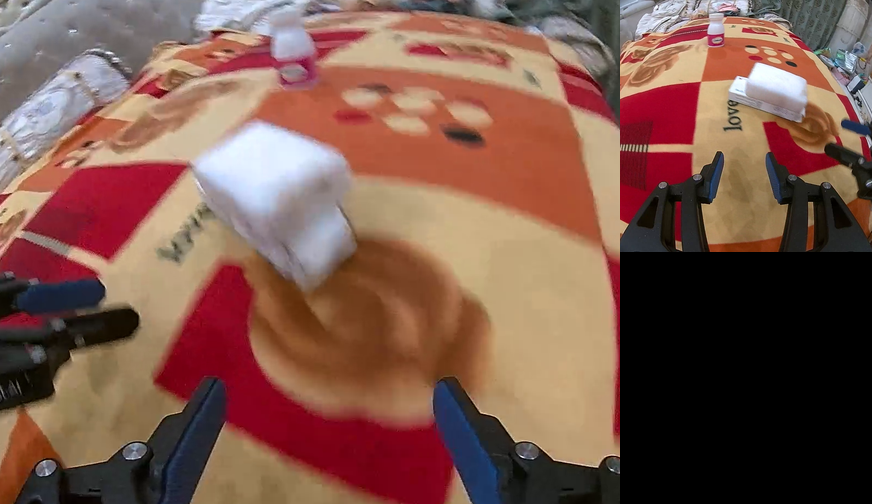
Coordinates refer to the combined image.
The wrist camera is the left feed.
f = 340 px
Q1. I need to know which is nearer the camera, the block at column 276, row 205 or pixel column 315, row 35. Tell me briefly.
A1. Going with the block at column 276, row 205.

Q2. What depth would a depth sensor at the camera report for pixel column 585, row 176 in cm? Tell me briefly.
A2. Maybe 20.7 centimeters.

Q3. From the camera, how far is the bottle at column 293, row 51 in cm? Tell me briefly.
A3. It's 34.6 centimeters away.

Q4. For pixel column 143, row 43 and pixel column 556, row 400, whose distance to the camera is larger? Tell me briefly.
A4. The more distant is pixel column 143, row 43.

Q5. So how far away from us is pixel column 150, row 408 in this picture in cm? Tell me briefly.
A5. Maybe 14.8 centimeters.

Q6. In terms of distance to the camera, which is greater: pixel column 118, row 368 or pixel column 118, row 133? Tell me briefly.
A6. Farther: pixel column 118, row 133

